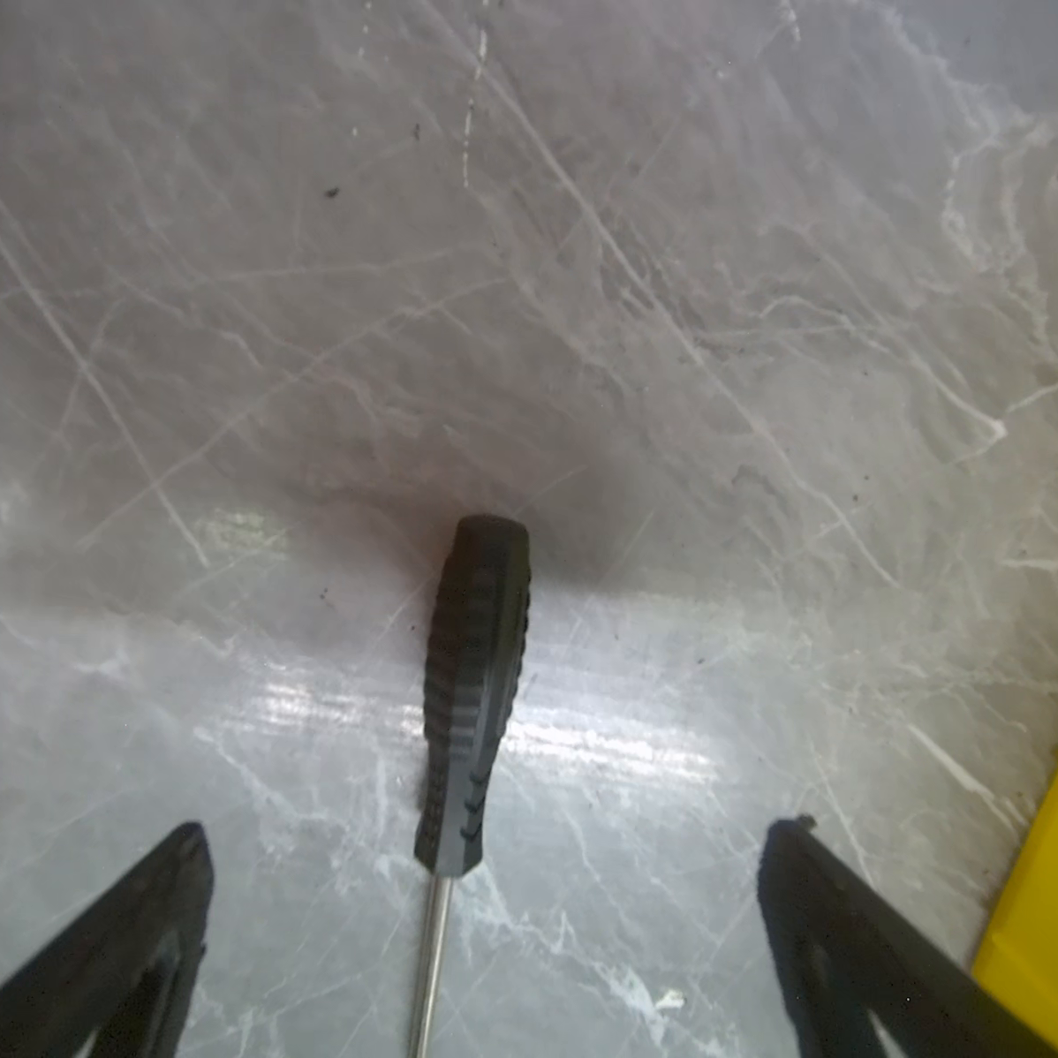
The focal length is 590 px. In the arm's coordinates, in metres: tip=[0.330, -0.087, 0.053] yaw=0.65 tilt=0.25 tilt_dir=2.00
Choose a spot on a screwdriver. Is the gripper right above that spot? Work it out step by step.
Screwdriver: at (479, 625)
Spot straight below the gripper: (481, 760)
Error right in the picture ≈ -0.001 m
Error up in the picture ≈ 0.028 m
Picture right, in the arm's axes = (cos(yaw), sin(yaw)) = (cos(0.65), sin(0.65)) = (0.796, 0.605)
Picture up, in the arm's axes = (-sin(yaw), cos(yaw)) = (-0.605, 0.796)
Move = error right × picture right + error up × picture up = -0.001 × (0.796, 0.605) + 0.028 × (-0.605, 0.796) = (-0.018, 0.022) m
Target = tip + move = (0.330, -0.087) + (-0.018, 0.022) = (0.312, -0.065) m
Distance to move = √((-0.018)² + 0.022²) = 0.028 m
Lined up (within 0.02 m)? 0.028 ≥ 0.02, so no
